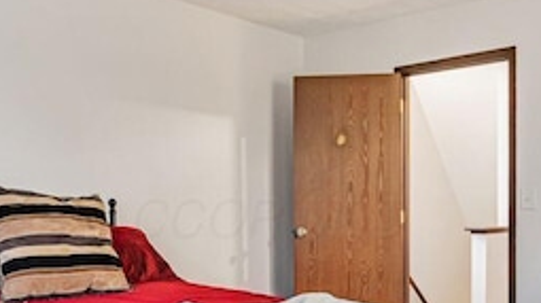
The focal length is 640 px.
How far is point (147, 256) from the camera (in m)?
3.232
